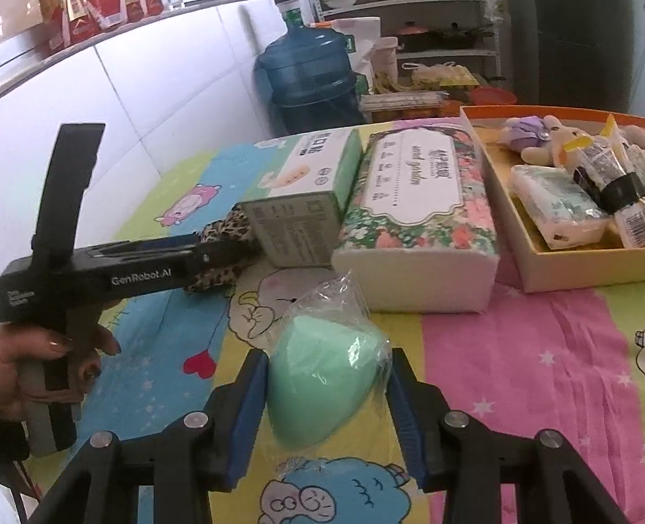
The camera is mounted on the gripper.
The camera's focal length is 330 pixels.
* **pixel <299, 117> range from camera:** 0.950 m.
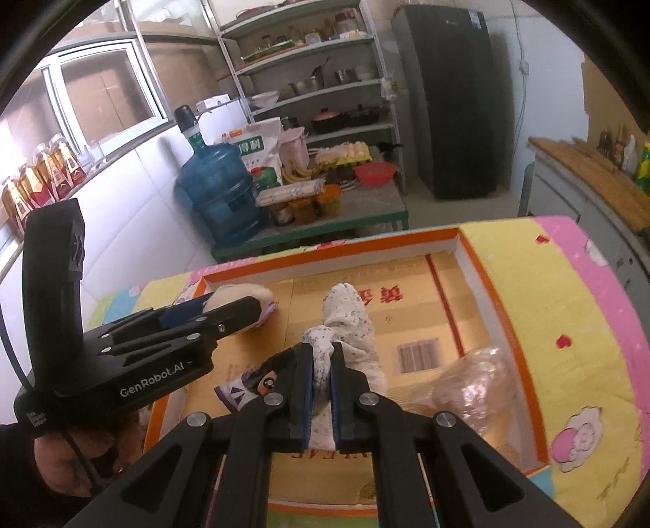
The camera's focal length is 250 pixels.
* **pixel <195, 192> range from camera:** 0.823 m.
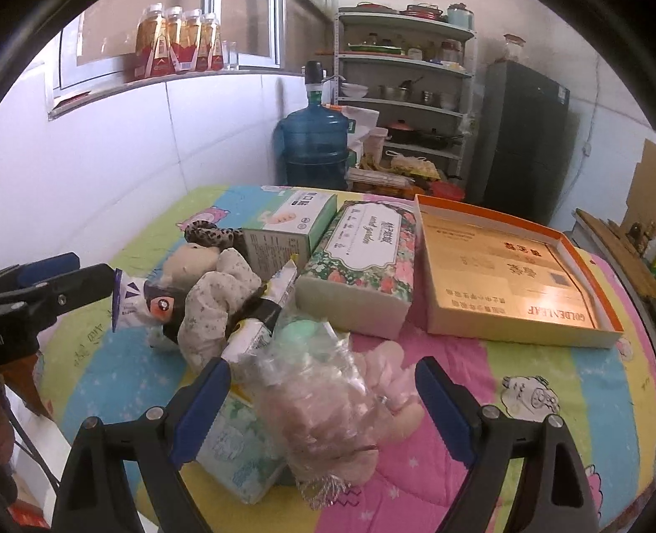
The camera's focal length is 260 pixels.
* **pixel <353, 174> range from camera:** 1.010 m.
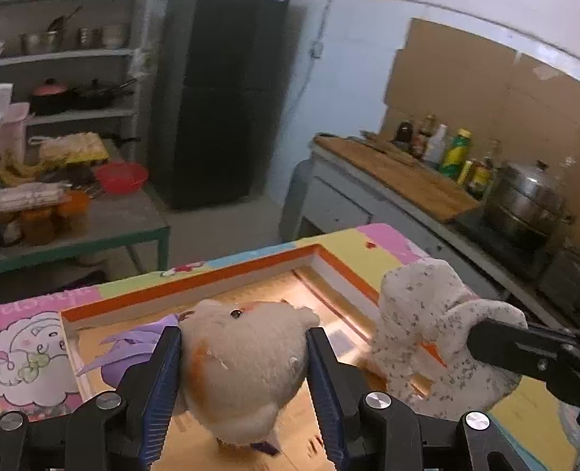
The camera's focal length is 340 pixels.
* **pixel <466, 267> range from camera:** 0.873 m.
